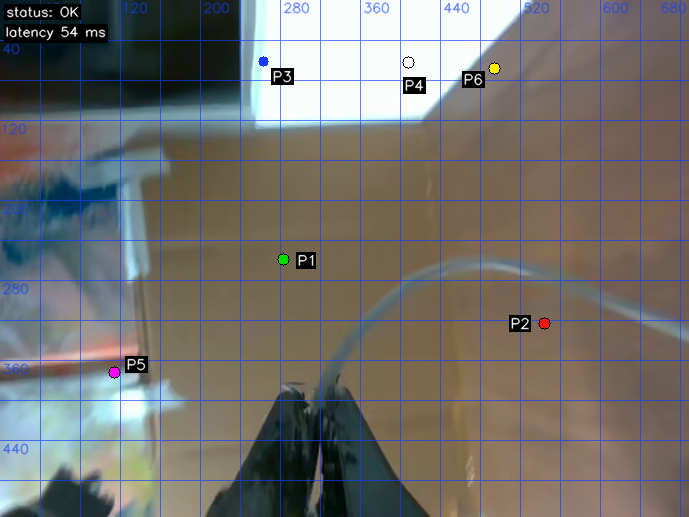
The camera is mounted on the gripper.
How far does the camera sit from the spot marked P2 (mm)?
659 mm
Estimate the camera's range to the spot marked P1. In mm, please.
897 mm
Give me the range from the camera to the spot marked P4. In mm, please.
753 mm
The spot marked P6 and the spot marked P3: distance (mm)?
348 mm
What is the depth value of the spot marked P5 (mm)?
809 mm
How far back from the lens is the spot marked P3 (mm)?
692 mm
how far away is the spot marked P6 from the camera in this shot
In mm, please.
716 mm
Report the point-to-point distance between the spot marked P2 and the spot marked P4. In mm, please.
448 mm
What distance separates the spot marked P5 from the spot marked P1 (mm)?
372 mm
